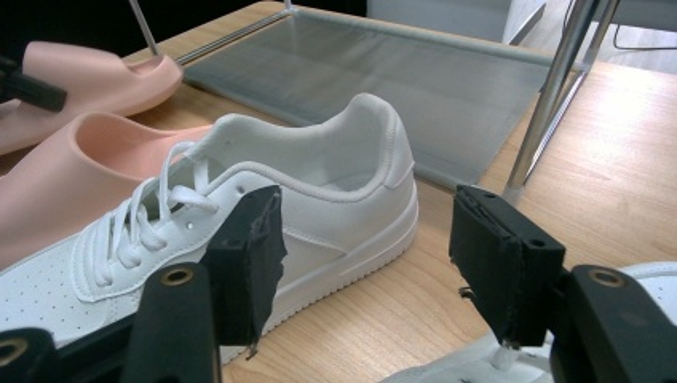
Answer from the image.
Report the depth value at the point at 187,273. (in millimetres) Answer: I'd say 68 millimetres.
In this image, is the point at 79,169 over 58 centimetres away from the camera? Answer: no
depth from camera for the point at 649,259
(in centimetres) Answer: Around 22.9 centimetres.
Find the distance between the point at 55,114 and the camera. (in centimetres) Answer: 34.1 centimetres or so.
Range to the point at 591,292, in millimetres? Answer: 61 millimetres, roughly.
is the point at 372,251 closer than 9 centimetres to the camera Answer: no
